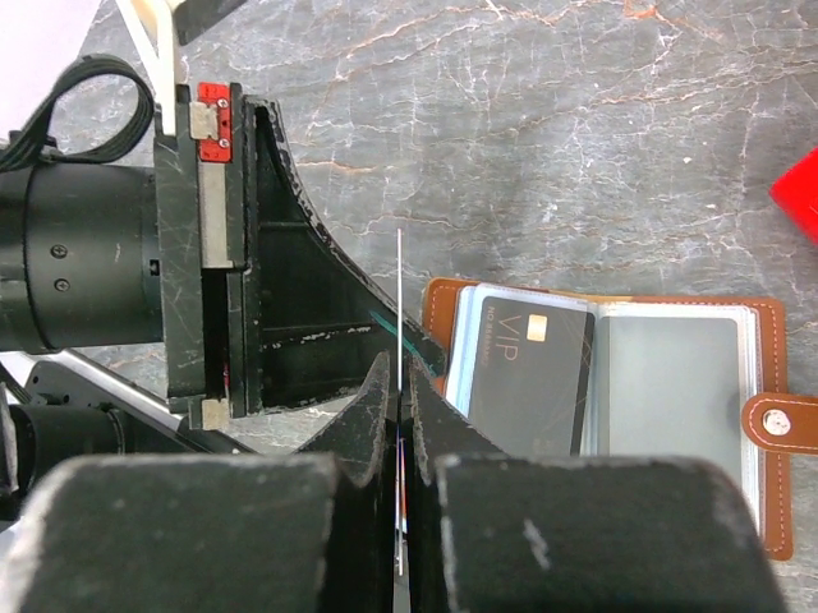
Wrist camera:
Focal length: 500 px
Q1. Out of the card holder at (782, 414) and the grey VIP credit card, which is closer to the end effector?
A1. grey VIP credit card

